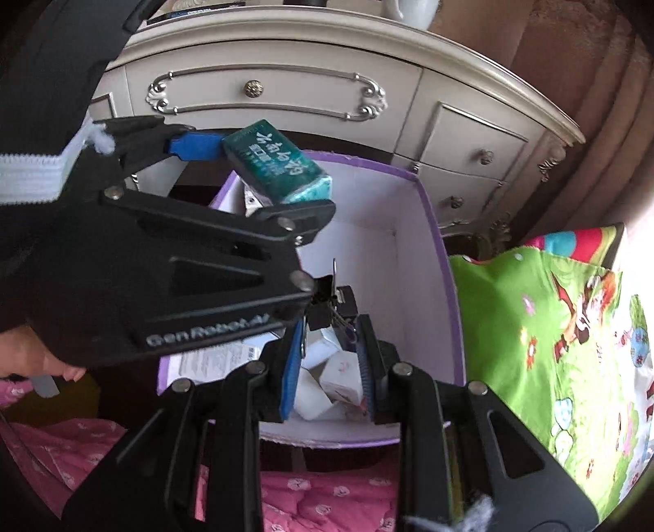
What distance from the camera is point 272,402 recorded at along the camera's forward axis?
0.066 metres

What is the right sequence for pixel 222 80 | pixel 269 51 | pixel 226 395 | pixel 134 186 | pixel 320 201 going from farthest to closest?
1. pixel 134 186
2. pixel 222 80
3. pixel 269 51
4. pixel 320 201
5. pixel 226 395

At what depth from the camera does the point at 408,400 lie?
0.202 feet

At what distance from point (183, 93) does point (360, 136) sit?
0.951ft

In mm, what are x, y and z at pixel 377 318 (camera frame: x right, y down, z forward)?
(61, 83, 320)

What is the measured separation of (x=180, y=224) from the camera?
6.7cm

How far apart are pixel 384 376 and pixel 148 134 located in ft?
0.493

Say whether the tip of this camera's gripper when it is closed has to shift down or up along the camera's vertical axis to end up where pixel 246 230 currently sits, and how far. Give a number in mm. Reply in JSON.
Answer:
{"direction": "up", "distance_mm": 45}

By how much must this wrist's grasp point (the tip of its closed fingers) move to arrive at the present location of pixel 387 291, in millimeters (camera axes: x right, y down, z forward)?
(78, 14, 217)

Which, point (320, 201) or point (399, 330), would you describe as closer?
point (320, 201)

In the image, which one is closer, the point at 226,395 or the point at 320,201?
the point at 226,395

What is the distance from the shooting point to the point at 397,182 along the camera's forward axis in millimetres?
334

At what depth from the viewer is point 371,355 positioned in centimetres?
8.4

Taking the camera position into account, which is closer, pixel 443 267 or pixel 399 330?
pixel 443 267

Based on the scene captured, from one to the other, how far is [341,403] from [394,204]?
0.919 feet

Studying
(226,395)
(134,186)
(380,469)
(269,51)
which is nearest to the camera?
(226,395)

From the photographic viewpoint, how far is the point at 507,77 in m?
0.204

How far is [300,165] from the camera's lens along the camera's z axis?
0.384ft

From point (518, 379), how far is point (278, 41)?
467 mm

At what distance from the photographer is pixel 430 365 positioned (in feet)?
0.733

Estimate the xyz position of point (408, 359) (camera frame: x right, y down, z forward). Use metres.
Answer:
(0.095, 0.127, 0.278)

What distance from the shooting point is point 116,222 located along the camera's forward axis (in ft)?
0.167

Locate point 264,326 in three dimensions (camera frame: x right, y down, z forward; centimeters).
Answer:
(-1.9, 2.1, 7.0)

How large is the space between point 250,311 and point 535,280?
11.51 inches

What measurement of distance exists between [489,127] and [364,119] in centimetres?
19.9

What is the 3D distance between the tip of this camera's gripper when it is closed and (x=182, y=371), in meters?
0.147

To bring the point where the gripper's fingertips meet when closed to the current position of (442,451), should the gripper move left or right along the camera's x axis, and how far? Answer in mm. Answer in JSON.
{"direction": "right", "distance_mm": 25}
